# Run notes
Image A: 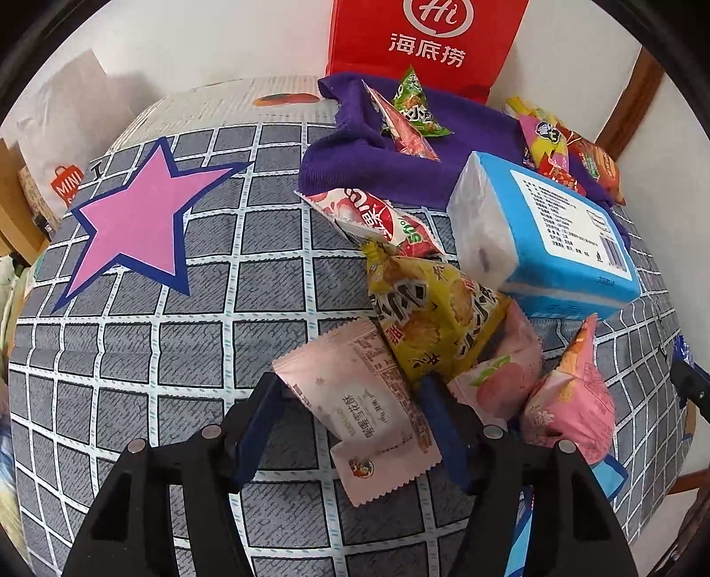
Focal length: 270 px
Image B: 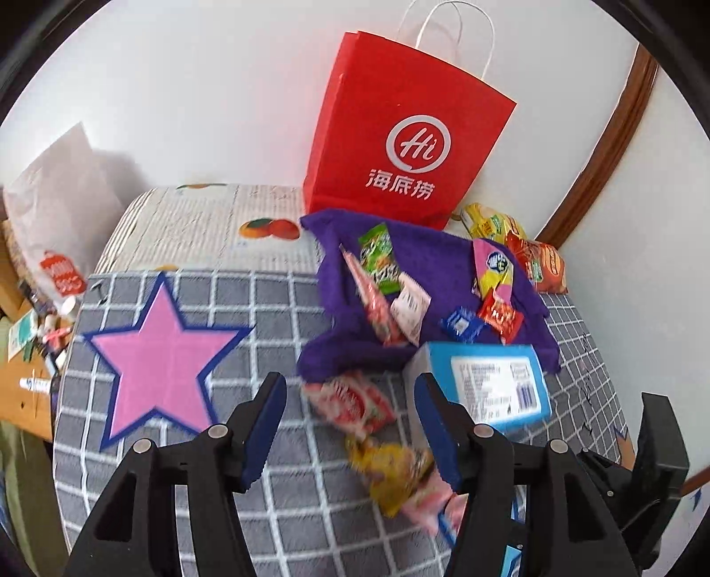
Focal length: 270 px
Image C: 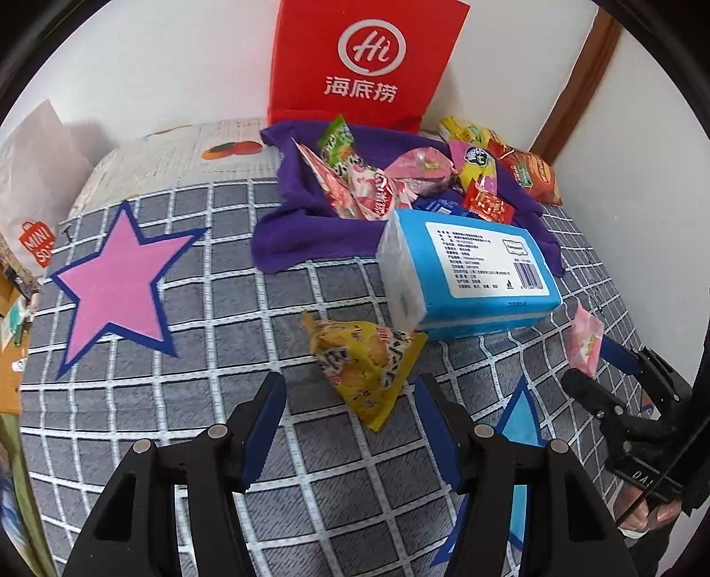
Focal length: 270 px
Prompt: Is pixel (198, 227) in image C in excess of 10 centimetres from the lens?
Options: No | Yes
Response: Yes

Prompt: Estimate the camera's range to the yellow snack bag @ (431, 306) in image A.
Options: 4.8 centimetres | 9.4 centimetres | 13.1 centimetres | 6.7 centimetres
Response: 9.4 centimetres

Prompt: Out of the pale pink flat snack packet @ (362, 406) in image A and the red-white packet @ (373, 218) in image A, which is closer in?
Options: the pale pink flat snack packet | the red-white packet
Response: the pale pink flat snack packet

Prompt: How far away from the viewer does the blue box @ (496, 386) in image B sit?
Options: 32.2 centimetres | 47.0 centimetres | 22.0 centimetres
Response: 22.0 centimetres

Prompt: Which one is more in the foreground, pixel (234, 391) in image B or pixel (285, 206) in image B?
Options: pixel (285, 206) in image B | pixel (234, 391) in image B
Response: pixel (234, 391) in image B

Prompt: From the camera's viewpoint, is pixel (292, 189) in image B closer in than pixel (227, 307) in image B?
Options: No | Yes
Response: No

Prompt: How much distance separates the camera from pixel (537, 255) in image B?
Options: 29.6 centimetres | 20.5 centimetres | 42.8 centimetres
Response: 42.8 centimetres

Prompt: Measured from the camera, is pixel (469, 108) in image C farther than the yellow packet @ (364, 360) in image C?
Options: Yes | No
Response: Yes

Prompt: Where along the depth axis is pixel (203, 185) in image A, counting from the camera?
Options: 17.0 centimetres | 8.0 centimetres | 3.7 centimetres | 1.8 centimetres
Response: 17.0 centimetres

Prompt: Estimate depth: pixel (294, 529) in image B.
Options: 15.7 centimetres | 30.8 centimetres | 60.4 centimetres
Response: 15.7 centimetres

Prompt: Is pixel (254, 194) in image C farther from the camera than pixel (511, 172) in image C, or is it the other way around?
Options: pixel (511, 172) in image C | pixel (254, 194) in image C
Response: pixel (511, 172) in image C

